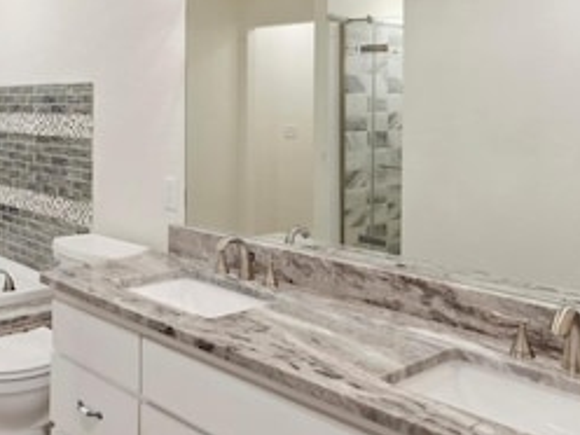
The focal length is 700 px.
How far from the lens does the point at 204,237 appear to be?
103 inches

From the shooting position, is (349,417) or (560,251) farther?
(560,251)

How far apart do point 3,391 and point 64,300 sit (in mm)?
491

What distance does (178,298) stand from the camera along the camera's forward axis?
86.7 inches

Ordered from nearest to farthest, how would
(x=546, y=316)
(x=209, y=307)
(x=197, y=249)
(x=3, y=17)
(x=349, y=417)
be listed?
(x=349, y=417), (x=546, y=316), (x=209, y=307), (x=197, y=249), (x=3, y=17)

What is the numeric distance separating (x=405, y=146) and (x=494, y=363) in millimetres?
663

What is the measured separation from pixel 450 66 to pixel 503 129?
0.22 meters

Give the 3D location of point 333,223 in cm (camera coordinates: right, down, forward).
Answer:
(12, 1, 228)

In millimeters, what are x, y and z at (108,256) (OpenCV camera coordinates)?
(-729, 155, 2752)

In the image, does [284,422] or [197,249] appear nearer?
[284,422]

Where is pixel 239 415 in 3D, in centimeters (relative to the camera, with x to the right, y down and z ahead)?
(-13, 44, 168)

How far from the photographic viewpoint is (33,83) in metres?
3.46

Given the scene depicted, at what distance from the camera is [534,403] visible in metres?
1.65

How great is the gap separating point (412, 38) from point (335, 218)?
0.60m

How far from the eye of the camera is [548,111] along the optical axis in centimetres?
185

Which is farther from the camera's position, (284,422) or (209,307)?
(209,307)

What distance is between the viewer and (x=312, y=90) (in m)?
2.32

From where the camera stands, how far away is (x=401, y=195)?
2.13 m

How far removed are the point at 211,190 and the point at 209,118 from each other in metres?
0.28

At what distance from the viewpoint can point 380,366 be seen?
1.61 metres

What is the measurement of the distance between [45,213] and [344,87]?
191 cm

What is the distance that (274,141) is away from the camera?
2457 millimetres

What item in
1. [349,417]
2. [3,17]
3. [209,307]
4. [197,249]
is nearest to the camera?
[349,417]
